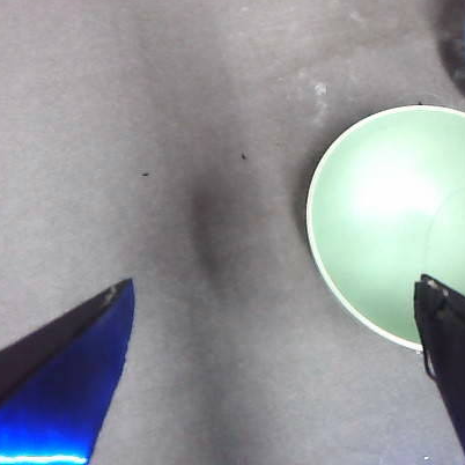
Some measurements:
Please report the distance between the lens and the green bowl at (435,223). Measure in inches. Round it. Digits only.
15

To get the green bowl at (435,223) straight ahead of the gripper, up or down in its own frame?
down

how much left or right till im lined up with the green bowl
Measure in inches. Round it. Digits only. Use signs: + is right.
4

